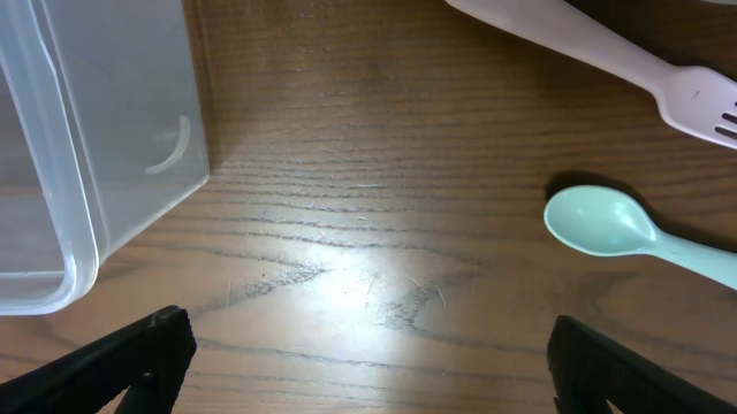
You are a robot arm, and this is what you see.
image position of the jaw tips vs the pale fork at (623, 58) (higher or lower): Lower.
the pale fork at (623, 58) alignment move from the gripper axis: Right 10.7 cm, up 6.3 cm.
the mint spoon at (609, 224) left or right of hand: Right.
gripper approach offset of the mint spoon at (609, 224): 8.7 cm.
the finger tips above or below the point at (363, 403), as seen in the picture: Above.
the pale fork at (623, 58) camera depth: 15.4 cm.
